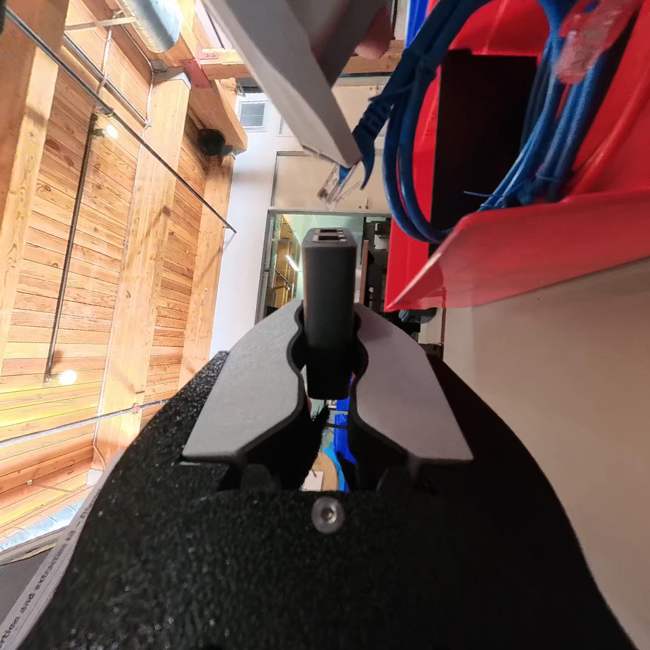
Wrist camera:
Say which is nearer to the lens: the surface at (143, 183) or the surface at (268, 245).
The surface at (143, 183).
What's the straight distance from the surface at (610, 148) over to the surface at (143, 183)? Use metres.
3.89 m.
Range to the surface at (43, 161)? Use metres.
2.17 m.
